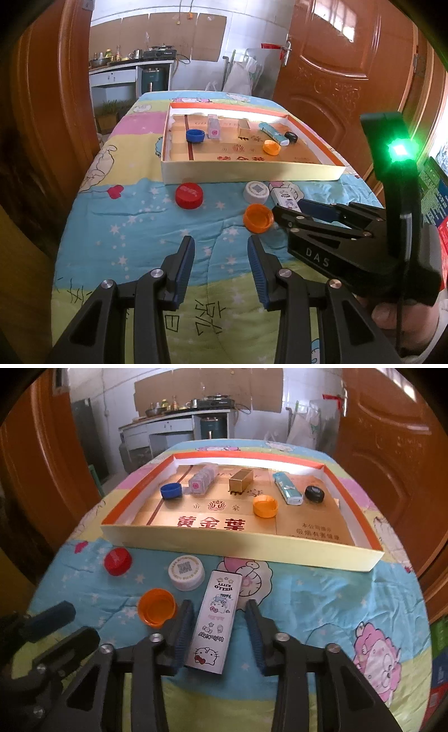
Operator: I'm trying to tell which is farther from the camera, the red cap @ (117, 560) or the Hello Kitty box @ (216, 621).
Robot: red cap
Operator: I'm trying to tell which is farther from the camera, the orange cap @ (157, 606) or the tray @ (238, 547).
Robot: tray
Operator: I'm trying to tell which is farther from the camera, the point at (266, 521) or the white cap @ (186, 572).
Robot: point at (266, 521)
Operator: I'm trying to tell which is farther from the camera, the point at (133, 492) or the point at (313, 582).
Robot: point at (133, 492)
